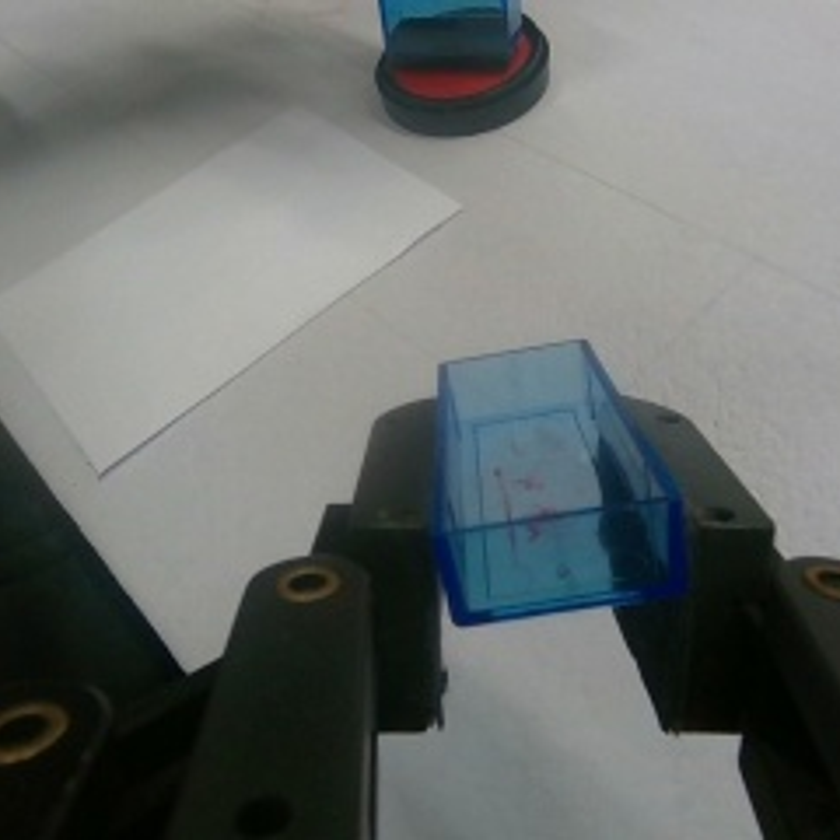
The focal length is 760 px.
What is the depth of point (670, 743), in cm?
16.5
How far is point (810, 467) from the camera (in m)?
0.20
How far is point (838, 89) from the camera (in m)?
0.27
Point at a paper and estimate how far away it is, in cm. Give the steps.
Location: (197, 281)
Edges: (42, 390), (370, 150)
Size in the image = sqrt((370 - 42)^2 + (390 - 150)^2) = 406 px
Actual size ≈ 14.6 cm
Distance from the camera = focal length * actual size / size in the image = 760 * 14.6 / 406 = 27.3 cm
